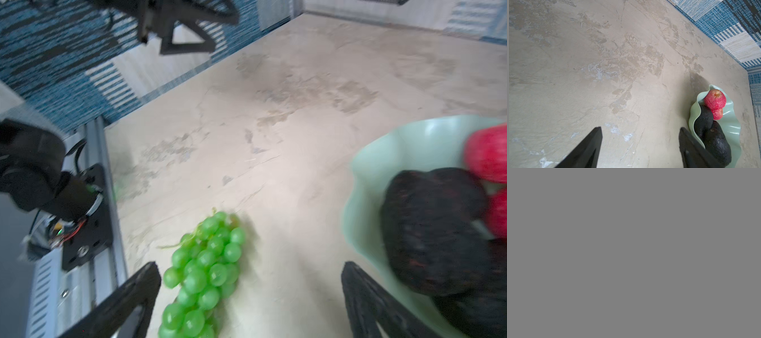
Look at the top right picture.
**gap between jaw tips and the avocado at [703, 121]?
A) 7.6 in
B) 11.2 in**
B

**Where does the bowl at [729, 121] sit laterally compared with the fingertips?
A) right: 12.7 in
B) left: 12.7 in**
A

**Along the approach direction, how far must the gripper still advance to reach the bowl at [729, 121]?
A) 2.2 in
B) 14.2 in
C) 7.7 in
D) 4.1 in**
C

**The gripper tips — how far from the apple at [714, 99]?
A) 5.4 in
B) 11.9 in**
B

